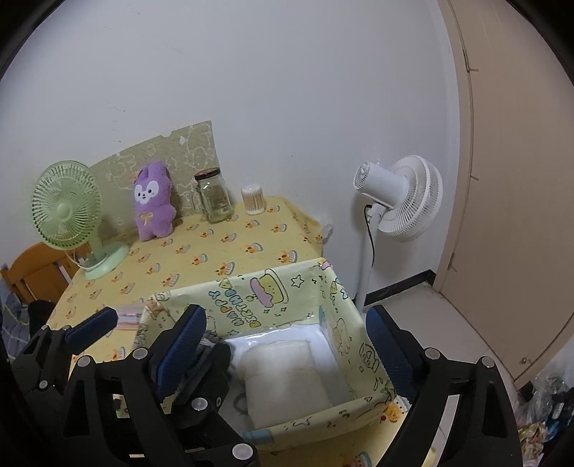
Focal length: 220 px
What's farther from the viewpoint: the surface at x=439, y=190 or the surface at x=215, y=313?
1) the surface at x=215, y=313
2) the surface at x=439, y=190
2

Quick one: depth of the surface at x=228, y=306?
1) 45.8 cm
2) 22.5 cm
2

does the surface at x=361, y=226 exceed 120 cm in distance from the camera
1) Yes
2) No
2

Could you check which is nearer to the camera, the surface at x=150, y=369 or the surface at x=150, y=321?
1) the surface at x=150, y=321
2) the surface at x=150, y=369
2

I need the actual distance from the surface at x=361, y=226 to the surface at x=150, y=321, not the on-screen one.
1) 55.9 cm
2) 123.4 cm
3) 83.0 cm
3

How far away does the surface at x=332, y=325 sit from the point where this was shot?
1) 35.9 cm
2) 20.2 cm
3) 63.6 cm
2

